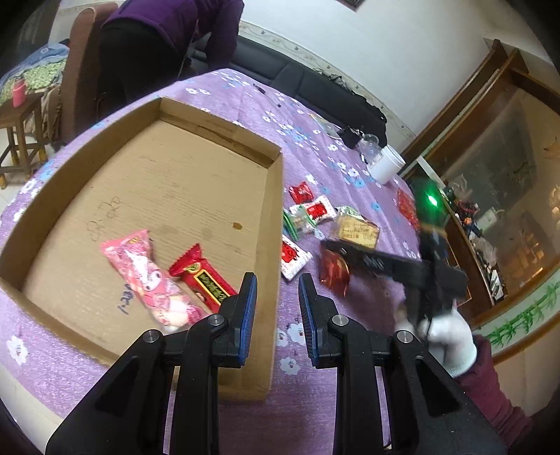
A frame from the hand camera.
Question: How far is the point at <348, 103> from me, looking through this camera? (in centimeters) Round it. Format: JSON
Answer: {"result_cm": 137}

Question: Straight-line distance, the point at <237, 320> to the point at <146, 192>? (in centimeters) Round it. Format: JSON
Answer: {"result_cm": 17}

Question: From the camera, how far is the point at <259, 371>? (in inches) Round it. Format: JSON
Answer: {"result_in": 5}

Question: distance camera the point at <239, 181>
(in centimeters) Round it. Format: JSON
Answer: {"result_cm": 27}

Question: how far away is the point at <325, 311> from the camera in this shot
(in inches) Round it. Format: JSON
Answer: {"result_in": 3}

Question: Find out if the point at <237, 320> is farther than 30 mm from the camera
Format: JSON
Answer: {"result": true}

